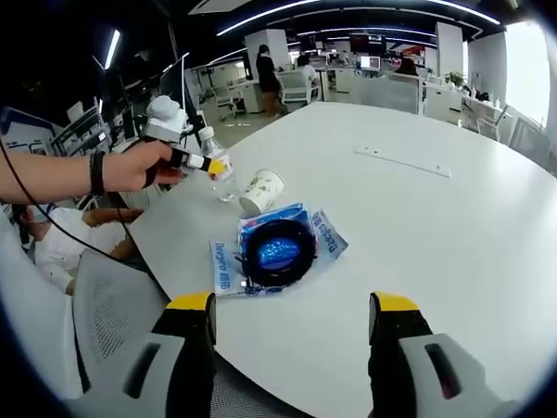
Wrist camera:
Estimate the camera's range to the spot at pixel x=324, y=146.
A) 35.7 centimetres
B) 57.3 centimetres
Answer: B)
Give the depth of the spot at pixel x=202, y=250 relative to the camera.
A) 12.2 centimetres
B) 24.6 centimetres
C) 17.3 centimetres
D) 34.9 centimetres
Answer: D)
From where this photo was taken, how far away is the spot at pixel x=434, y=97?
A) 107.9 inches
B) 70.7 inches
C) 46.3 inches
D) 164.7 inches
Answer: B)
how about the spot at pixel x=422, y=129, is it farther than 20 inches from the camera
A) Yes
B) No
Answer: A)
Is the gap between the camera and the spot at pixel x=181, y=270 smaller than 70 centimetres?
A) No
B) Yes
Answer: B)
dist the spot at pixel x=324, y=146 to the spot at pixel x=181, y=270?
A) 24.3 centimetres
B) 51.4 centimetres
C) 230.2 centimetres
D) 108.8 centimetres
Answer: B)
